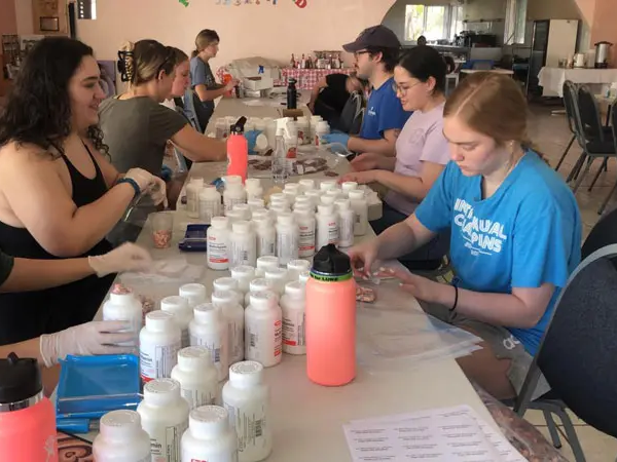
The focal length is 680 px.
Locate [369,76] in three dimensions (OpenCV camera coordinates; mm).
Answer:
(365, -925, 4074)

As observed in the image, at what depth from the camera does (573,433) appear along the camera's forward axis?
1679 mm

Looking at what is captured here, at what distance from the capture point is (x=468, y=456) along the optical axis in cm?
102

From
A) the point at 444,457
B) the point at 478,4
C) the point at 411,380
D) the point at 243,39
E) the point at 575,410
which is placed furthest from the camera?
the point at 478,4

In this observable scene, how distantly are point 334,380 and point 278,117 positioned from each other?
3.71 metres

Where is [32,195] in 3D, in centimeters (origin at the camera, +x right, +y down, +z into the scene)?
(-75, -10, 183)

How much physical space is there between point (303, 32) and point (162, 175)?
17.9 ft

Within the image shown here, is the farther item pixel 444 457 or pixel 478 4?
pixel 478 4

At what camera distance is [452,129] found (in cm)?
173

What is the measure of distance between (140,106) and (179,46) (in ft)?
18.5

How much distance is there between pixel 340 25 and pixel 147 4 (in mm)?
2393

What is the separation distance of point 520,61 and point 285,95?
8335 millimetres

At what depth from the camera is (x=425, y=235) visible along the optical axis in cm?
213

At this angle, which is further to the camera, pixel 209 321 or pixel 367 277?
pixel 367 277

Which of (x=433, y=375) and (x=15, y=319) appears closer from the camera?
(x=433, y=375)

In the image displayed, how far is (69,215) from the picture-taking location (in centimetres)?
192

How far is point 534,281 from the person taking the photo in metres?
1.64

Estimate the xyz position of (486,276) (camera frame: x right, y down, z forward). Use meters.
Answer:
(0.47, 0.12, 1.81)

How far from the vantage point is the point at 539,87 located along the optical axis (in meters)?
12.7

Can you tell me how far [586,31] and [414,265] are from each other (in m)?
9.27

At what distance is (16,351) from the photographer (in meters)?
1.34

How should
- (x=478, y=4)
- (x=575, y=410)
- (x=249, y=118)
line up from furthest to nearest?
1. (x=478, y=4)
2. (x=249, y=118)
3. (x=575, y=410)

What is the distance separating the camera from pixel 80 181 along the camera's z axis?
6.80ft
